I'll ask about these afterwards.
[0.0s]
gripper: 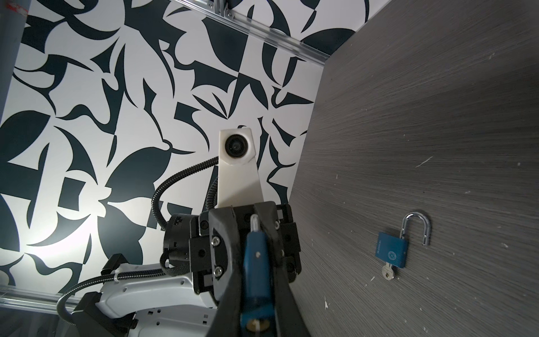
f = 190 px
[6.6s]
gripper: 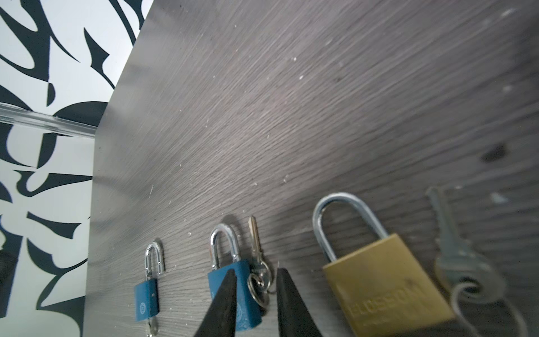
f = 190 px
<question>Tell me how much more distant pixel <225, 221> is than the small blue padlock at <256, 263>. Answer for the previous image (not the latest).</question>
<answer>50 mm</answer>
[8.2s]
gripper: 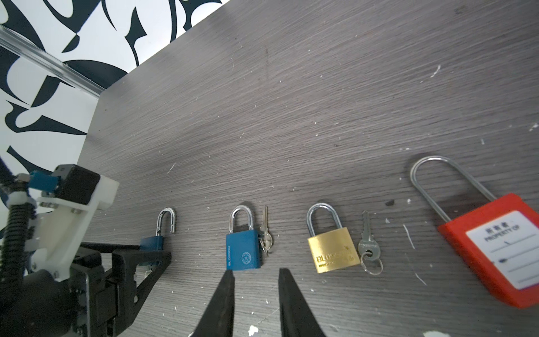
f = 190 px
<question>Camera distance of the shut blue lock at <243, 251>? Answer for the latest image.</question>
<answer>191 mm</answer>
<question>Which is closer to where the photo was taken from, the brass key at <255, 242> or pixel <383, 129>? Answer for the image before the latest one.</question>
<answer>pixel <383, 129></answer>
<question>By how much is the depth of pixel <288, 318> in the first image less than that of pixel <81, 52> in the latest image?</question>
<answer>496 mm</answer>
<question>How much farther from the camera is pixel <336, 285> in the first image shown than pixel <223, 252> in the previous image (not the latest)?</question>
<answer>207 mm</answer>
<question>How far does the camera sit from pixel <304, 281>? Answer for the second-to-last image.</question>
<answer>102 mm</answer>
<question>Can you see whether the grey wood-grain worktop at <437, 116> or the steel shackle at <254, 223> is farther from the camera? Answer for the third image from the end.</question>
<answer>the grey wood-grain worktop</answer>
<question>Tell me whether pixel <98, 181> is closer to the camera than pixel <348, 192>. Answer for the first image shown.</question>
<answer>no</answer>
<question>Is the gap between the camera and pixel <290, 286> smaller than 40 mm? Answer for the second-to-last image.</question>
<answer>no</answer>
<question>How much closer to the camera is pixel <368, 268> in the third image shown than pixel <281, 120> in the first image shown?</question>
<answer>586 mm</answer>
